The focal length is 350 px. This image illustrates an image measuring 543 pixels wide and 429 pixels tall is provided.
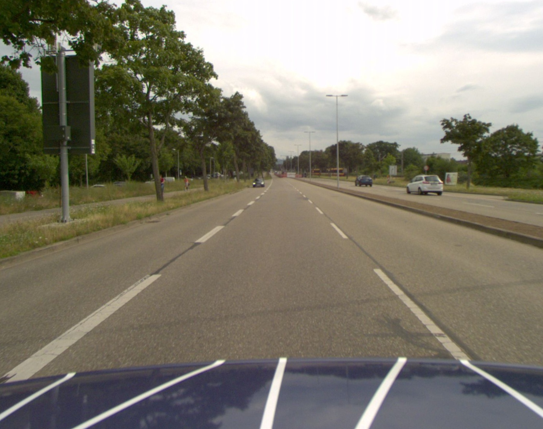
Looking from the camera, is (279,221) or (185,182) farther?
(185,182)

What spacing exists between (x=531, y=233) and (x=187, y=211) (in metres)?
15.3

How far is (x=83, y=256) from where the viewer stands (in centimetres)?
852

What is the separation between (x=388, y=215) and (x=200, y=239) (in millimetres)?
6889

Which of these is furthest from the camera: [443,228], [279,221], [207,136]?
[207,136]

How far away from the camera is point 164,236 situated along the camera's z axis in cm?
1091

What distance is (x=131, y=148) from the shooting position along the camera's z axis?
194 feet

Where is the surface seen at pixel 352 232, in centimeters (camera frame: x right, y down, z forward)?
(217, 45, 941)

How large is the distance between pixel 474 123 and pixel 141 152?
49.5m

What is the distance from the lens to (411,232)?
29.8 feet

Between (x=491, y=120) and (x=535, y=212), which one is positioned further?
(x=491, y=120)

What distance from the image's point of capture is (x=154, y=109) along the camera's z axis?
61.2ft

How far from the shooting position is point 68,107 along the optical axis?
11.2 metres

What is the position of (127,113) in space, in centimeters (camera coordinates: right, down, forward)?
(-832, -593, 2034)

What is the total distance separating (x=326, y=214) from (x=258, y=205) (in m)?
7.66

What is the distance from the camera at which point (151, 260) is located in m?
7.71

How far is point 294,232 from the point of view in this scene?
1064 cm

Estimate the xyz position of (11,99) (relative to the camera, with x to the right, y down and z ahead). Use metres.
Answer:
(-23.97, -10.71, 32.73)

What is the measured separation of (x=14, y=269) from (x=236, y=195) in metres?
25.1

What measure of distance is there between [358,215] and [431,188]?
54.2ft

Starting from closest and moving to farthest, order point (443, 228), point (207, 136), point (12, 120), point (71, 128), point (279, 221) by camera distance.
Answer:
point (443, 228) < point (71, 128) < point (279, 221) < point (207, 136) < point (12, 120)

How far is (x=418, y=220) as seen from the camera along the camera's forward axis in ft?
36.4

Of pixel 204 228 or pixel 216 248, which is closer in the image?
pixel 216 248
